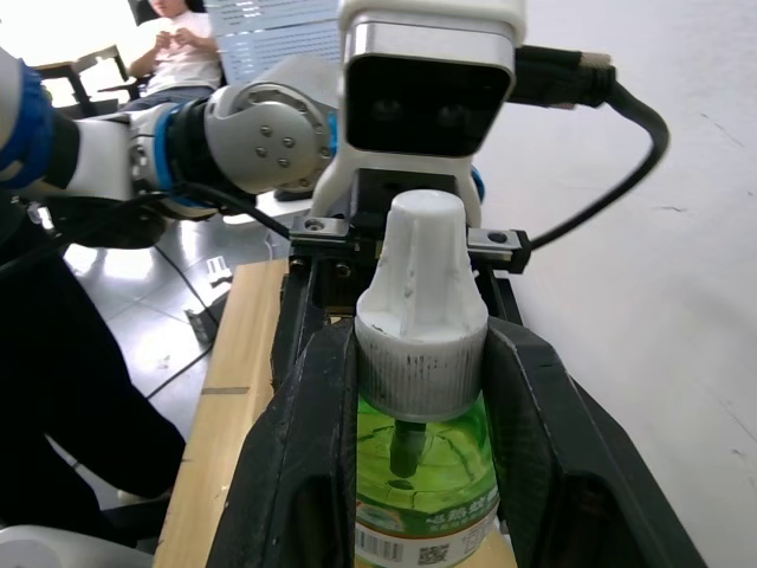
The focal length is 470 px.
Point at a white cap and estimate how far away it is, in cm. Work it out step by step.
Location: (421, 318)
Edges: (410, 420), (435, 191)
Span in the image = √((435 - 410)² + (420 - 191)²) = 230 px
Physical span ≈ 4.6 cm
Distance = focal length × physical span / span in the image = 470 × 4.6 / 230 = 9.4 cm
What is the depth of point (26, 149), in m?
0.217
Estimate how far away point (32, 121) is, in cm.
21.5
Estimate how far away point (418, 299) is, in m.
0.086
